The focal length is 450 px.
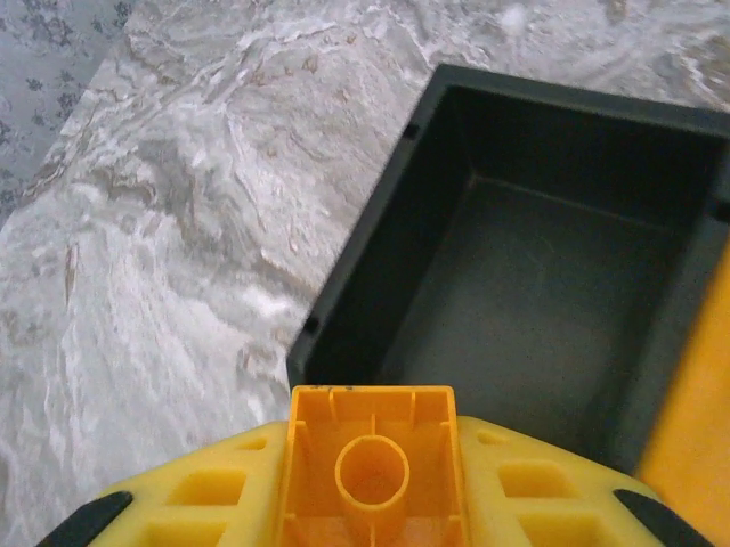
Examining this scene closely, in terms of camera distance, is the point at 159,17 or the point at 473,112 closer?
the point at 473,112

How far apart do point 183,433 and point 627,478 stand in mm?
266

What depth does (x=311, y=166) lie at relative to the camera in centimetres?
29.7

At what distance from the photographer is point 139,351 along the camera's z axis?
30.3cm

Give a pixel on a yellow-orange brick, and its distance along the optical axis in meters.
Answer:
[371, 462], 0.080 meters

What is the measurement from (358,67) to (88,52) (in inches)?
13.17

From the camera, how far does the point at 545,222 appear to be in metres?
0.230

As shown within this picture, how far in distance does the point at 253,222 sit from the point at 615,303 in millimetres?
220

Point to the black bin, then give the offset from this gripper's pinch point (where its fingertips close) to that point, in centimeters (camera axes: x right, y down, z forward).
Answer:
[367, 234], offset (-0.1, -5.1, 8.5)

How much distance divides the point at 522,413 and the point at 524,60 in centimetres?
20.2

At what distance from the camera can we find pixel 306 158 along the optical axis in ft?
0.987

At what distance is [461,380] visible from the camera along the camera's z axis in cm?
22.3

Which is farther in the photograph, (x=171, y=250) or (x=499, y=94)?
(x=171, y=250)

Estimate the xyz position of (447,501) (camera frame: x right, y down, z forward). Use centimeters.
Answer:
(1.2, 3.5, 6.8)

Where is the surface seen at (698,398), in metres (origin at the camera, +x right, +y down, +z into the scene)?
(0.094, 0.035, 0.124)

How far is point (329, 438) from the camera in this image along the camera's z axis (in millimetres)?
84

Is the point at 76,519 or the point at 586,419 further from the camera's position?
the point at 586,419

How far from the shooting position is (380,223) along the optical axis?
0.181 m

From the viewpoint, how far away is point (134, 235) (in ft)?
1.110
